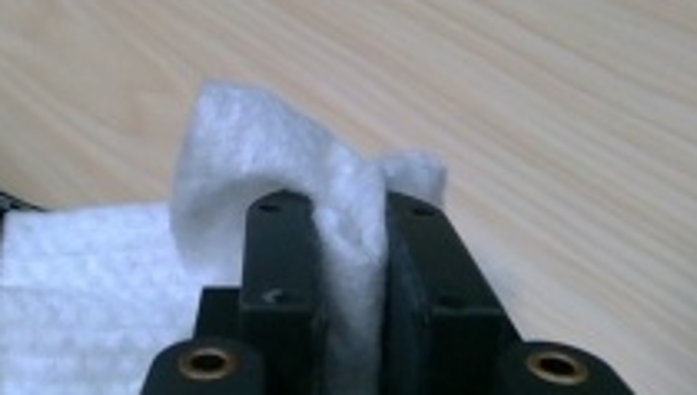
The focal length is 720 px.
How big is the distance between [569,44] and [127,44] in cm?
16.3

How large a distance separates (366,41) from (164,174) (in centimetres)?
9.2

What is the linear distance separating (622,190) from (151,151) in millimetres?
145

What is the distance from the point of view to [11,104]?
25.1 cm

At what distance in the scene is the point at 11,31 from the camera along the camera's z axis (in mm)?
281

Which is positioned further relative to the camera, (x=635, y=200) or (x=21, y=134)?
(x=21, y=134)

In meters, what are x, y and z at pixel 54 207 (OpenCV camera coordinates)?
(-0.092, 0.003, 0.218)

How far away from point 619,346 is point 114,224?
13.0 centimetres

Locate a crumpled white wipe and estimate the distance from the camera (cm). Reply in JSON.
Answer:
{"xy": [114, 310], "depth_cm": 10.2}

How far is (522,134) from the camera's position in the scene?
235 millimetres

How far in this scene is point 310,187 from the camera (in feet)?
0.326

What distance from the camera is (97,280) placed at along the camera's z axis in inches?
4.10

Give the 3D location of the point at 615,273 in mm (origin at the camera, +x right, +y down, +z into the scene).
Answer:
(70, 20, 200)

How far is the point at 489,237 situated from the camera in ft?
0.684

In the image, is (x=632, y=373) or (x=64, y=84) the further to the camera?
(x=64, y=84)

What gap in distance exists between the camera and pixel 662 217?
0.697 feet

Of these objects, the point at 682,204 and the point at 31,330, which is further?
the point at 682,204

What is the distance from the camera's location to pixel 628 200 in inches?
8.51
